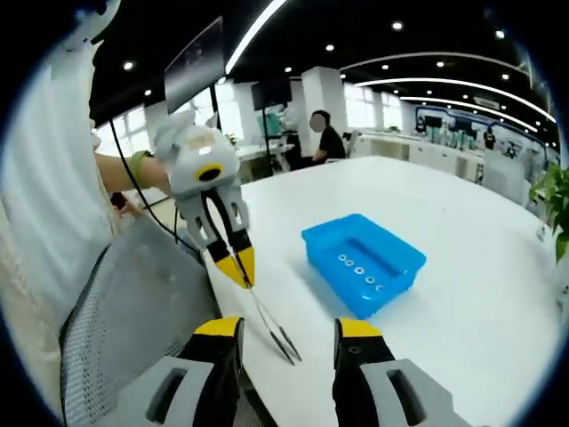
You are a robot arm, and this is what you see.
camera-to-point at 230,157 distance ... 16 centimetres
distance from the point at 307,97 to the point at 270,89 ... 268 centimetres
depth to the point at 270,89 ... 153 centimetres
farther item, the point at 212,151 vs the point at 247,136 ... the point at 247,136
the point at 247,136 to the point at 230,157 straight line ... 443 centimetres
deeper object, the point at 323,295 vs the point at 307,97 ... the point at 307,97
